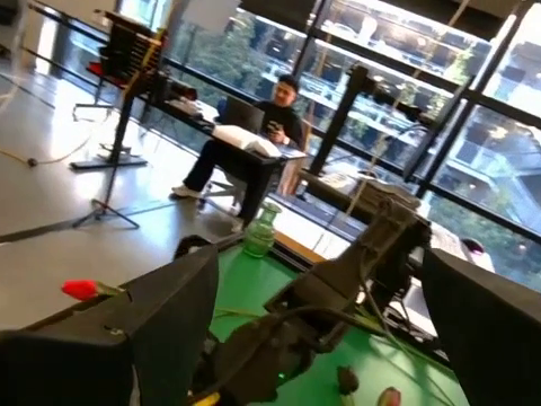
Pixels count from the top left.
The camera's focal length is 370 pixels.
Find the distance between the spot at pixel x=469, y=113 and the camera.
~3.03m
Looking at this photo, is the spot at pixel x=357, y=244 or the spot at pixel x=18, y=132 farther from where the picture was taken?
The spot at pixel x=18, y=132
Given 1m, is the spot at pixel x=294, y=144 nearer the camera than that? Reply YES or NO.
NO
What's the camera depth reading for the spot at pixel x=352, y=31?
~3.21m
I'm wondering how far the spot at pixel x=469, y=113 is from the spot at pixel x=538, y=25.
~0.78m
i need the depth for the spot at pixel x=538, y=25
~2.73m
Could you estimate how far the spot at pixel x=502, y=218 is from the camera?
~3.11m
What is the Euclidean distance between the spot at pixel x=18, y=132 and the spot at pixel x=294, y=144?
~2.21m
